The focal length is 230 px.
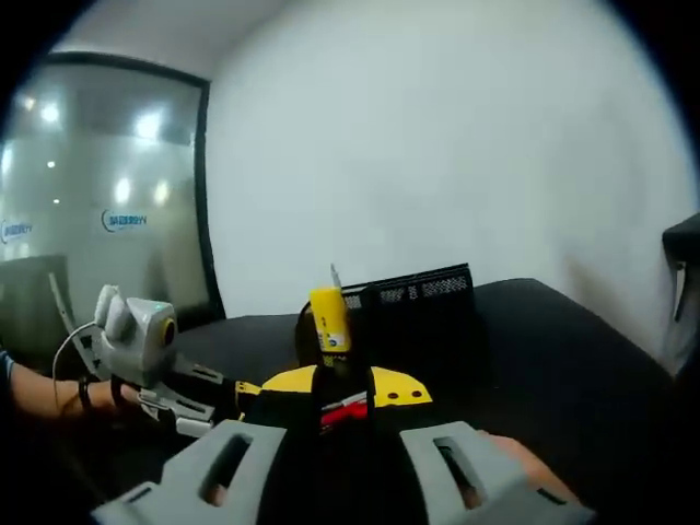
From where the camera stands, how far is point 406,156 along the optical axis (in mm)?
568

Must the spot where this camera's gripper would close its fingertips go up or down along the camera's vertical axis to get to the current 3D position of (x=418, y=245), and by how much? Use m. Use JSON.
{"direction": "up", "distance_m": 0.101}

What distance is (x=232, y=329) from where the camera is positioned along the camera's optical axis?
2.264ft

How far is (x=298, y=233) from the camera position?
753 mm

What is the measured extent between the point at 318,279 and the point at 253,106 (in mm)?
834

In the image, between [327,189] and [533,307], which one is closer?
[533,307]

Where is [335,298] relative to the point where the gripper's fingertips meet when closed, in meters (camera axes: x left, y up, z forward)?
(0.027, 0.015, 0.138)

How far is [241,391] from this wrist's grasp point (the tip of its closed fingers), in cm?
15.6

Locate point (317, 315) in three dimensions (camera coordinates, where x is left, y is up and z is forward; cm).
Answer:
(3.7, -6.3, 27.0)

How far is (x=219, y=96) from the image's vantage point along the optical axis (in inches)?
36.87

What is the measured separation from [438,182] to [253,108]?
863 millimetres

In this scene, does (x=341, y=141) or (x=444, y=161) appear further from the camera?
(x=341, y=141)

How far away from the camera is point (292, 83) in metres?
0.703

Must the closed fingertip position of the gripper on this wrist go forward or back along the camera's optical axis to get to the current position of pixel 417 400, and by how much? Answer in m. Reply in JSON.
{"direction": "back", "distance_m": 0.053}

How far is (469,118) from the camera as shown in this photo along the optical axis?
46.5 centimetres

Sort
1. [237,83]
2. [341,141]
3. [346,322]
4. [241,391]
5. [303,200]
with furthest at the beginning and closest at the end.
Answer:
[237,83] > [303,200] > [341,141] > [346,322] > [241,391]

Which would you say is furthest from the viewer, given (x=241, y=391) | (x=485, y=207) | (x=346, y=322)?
(x=485, y=207)

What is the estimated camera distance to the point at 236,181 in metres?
0.879

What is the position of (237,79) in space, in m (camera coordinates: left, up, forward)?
(0.607, 1.006, 0.856)

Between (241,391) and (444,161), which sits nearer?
(241,391)

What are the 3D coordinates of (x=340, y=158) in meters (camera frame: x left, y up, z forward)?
(0.025, 0.319, 0.654)

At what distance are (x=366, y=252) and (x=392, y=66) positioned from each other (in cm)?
61.9

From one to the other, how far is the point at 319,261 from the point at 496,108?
70.3 cm

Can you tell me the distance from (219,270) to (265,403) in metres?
1.104

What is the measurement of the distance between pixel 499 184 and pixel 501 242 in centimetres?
14.5

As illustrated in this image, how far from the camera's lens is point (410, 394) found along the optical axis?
0.080m

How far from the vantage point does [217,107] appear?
3.101 ft
